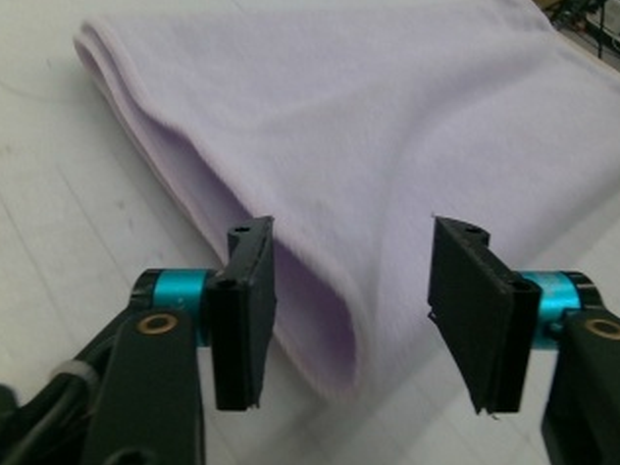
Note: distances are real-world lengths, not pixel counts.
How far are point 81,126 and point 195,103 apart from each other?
0.045 metres

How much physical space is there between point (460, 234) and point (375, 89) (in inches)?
6.04

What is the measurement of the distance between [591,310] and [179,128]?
136 millimetres

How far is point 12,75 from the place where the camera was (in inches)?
6.74

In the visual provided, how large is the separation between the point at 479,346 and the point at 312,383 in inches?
1.99

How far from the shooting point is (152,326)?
0.070 meters

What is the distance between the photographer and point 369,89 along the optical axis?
0.224 meters

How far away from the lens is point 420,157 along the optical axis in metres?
0.214

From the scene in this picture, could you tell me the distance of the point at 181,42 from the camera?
0.194 meters

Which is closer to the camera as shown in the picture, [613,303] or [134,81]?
[134,81]

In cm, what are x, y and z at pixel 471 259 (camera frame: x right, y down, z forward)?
(3.2, 0.5, 8.4)

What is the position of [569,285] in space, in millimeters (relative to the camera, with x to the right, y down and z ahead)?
(49, 10, 80)

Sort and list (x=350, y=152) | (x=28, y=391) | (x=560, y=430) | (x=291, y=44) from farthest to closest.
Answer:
(x=291, y=44) → (x=350, y=152) → (x=28, y=391) → (x=560, y=430)

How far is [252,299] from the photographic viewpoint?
76 mm

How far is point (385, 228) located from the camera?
0.175 metres

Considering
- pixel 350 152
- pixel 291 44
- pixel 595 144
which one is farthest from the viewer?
pixel 595 144

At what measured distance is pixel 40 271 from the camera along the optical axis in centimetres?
12.6

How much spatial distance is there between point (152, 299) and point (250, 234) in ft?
0.081

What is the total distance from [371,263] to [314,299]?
41mm

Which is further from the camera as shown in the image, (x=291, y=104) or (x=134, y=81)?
(x=291, y=104)

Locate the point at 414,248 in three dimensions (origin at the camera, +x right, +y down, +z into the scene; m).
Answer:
(0.043, 0.006, 0.174)

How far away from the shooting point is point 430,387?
141 millimetres

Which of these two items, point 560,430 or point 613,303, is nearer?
point 560,430
